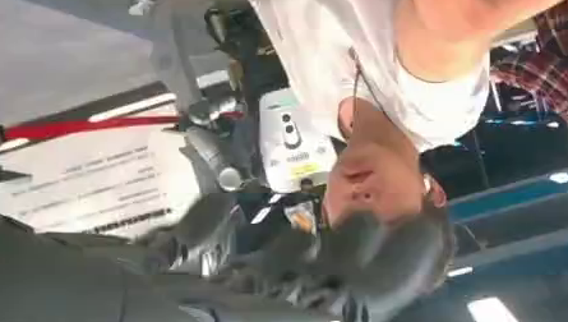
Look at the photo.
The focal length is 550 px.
Q: Give me the range from the camera to the spot at pixel (508, 272). I need it in m.
A: 3.70
Q: how far away is the spot at pixel (234, 40) from the spot at pixel (508, 272)
I need it in m.
A: 2.68
Q: Checking: how far is the spot at pixel (259, 160) from the spot at pixel (83, 7) in m?
A: 1.93
Q: Find the depth of the spot at pixel (83, 7). I need it in m.
A: 3.30
